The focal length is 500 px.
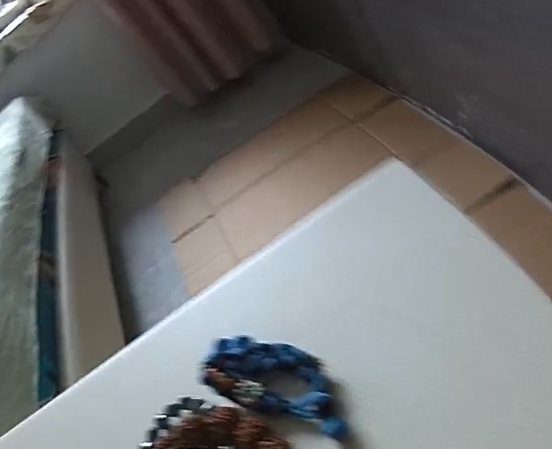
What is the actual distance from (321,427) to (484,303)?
10.2 cm

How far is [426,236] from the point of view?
0.275 m

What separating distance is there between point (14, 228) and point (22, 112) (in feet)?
2.167

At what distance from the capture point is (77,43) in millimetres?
1499

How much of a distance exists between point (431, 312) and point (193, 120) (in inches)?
59.11

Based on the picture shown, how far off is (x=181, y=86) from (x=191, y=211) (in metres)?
0.512

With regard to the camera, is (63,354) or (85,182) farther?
(85,182)

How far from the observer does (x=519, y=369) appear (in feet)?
0.647

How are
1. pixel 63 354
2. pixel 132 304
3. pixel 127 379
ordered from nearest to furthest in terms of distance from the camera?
pixel 127 379 → pixel 63 354 → pixel 132 304

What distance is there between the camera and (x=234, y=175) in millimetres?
1291

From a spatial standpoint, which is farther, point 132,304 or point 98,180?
point 98,180

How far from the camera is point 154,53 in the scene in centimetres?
146.0

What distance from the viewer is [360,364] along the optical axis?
0.787 ft

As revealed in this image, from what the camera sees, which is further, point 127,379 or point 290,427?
point 127,379

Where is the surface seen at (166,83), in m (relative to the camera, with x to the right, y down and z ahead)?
(-0.328, -0.469, 1.549)

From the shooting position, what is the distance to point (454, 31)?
2.484ft

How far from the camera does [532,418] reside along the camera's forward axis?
0.180 m

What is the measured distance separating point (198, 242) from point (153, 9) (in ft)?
2.509

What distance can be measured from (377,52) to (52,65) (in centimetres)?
103.0

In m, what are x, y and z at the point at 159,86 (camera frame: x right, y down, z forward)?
(-0.383, -0.501, 1.687)

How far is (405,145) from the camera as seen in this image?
1055 millimetres

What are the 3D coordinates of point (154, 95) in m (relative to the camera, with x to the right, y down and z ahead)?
(-0.404, -0.473, 1.700)

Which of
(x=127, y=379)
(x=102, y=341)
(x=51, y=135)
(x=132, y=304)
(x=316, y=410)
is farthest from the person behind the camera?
(x=51, y=135)
